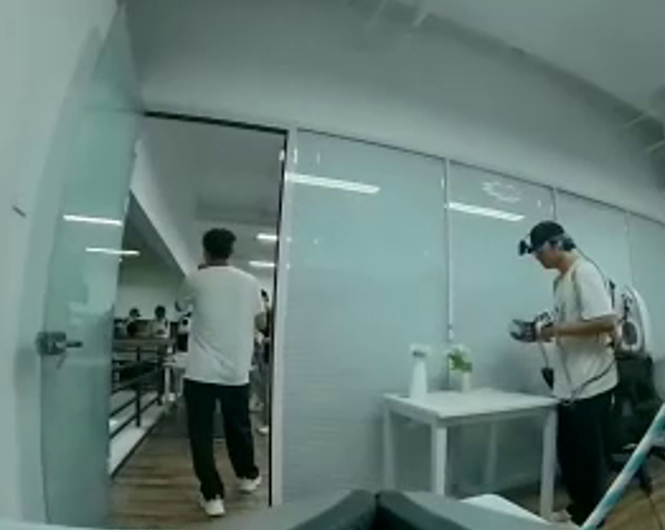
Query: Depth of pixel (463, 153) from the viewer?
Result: 2.65 metres.
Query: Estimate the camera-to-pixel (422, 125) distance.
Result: 2.60 metres.
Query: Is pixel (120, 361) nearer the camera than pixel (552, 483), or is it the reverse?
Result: Pixel (552, 483).
